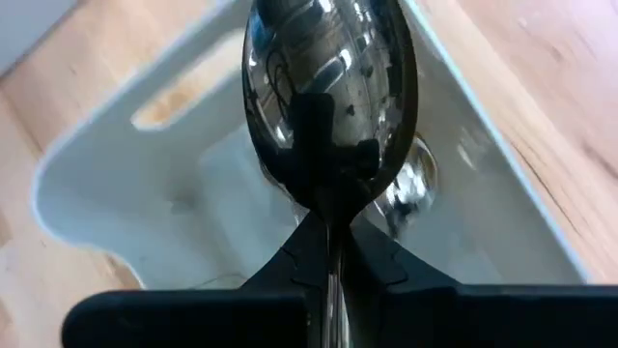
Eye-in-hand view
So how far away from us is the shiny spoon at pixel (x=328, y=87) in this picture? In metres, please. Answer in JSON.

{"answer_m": 0.079}

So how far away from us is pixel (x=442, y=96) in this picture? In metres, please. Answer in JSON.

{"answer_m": 0.153}

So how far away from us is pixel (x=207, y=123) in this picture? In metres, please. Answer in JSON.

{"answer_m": 0.177}

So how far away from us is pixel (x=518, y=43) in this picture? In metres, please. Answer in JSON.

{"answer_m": 0.145}

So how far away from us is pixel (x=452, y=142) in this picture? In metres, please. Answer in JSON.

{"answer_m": 0.154}

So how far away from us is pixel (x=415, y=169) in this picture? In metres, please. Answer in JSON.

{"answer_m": 0.155}

